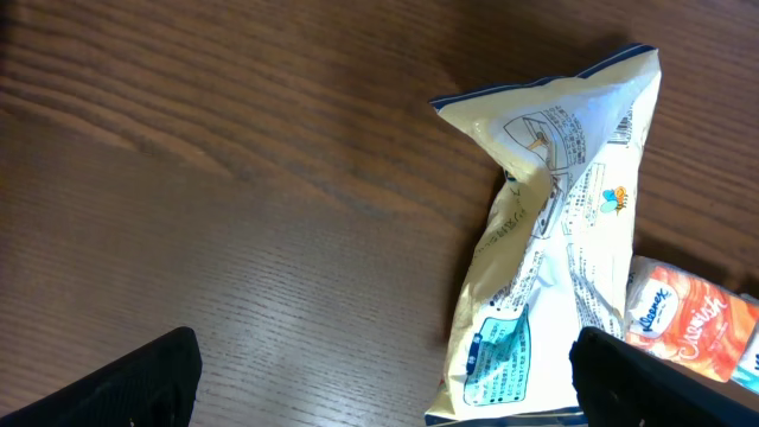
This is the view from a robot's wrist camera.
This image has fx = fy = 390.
the packet at 560,126 left or right of hand:
right
the packet at 560,126 up/down from approach axis (gripper frame):
up 0.032 m
the packet at 560,126 depth:
0.170 m
